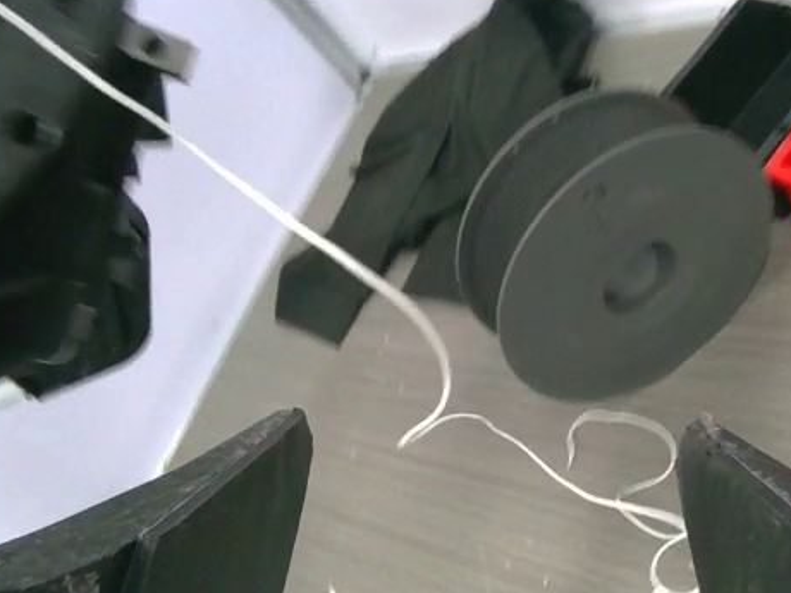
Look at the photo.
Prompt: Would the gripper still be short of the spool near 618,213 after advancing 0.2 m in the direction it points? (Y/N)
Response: Y.

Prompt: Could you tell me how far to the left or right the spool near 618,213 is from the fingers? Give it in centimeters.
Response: 6.8 to the right

